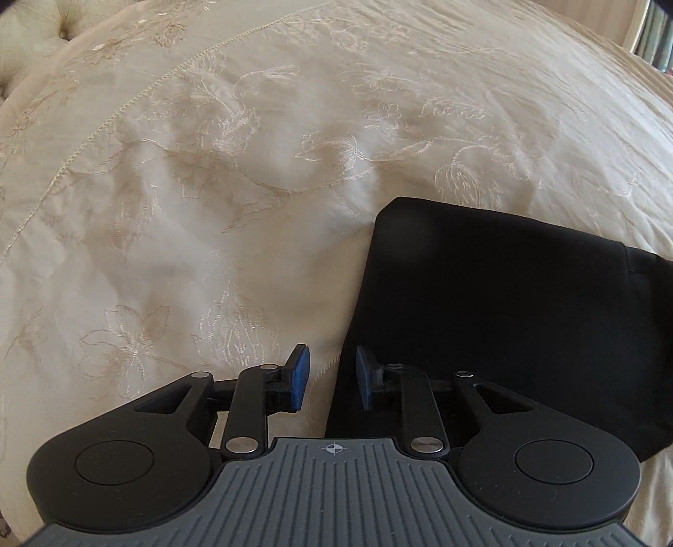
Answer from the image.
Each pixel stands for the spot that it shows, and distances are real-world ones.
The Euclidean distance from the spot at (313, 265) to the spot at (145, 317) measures 11.5 cm.
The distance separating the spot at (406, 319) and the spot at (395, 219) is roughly 6.3 cm.
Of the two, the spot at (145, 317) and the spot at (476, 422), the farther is the spot at (145, 317).
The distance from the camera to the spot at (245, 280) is 18.9 cm.
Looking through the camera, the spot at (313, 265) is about 19.2 cm away.
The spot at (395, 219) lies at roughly 18.7 cm from the camera.
